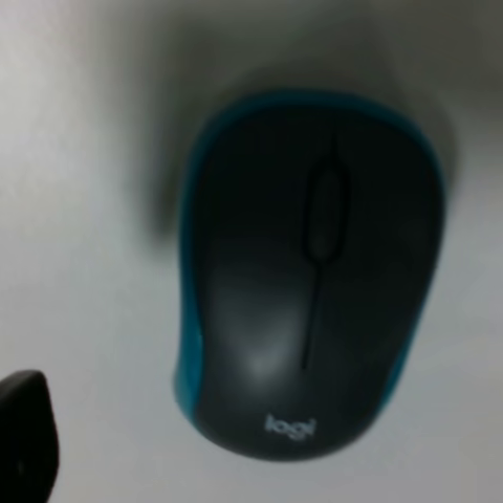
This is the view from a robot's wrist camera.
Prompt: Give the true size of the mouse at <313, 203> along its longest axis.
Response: 0.082 m.

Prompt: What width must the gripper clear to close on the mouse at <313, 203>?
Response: 0.054 m.

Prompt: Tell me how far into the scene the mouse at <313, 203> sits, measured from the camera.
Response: 0.125 m.

